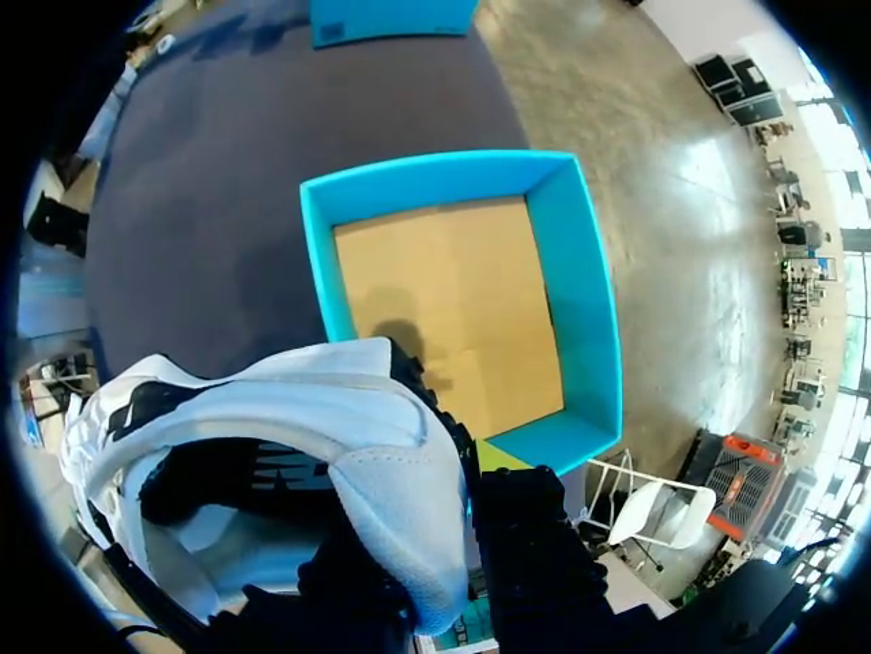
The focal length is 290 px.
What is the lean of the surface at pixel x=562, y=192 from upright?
0 deg
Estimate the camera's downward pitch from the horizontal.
80 deg
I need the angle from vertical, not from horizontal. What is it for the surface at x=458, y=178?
1 deg
